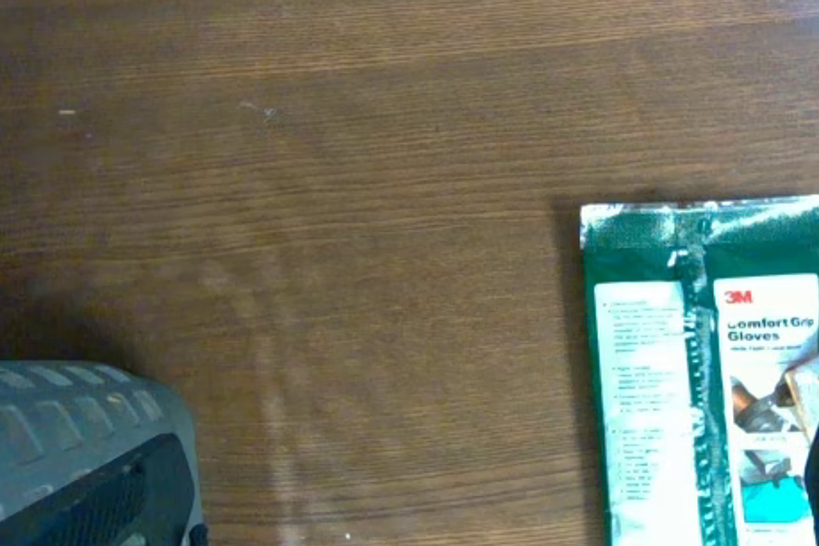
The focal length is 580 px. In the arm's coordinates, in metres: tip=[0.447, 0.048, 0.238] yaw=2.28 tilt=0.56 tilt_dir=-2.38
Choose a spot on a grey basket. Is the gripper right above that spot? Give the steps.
Grey basket: at (22, 421)
Where the gripper would land: (498, 362)
Offset right in the picture ≈ -0.184 m
Offset up in the picture ≈ -0.016 m
Picture right, in the arm's axes = (cos(yaw), sin(yaw)) = (cos(2.28), sin(2.28)) = (-0.651, 0.759)
Picture up, in the arm's axes = (-sin(yaw), cos(yaw)) = (-0.759, -0.651)
Move = offset right · picture right + offset up · picture up = -0.184 · (-0.651, 0.759) + (-0.016) · (-0.759, -0.651) = (0.132, -0.129) m
Target = tip + move = (0.447, 0.048) + (0.132, -0.129) = (0.579, -0.081) m
Distance to move = √(0.132² + (-0.129)²) = 0.185 m
Lined up (within 0.02 m)? 0.185 ≥ 0.02, so no
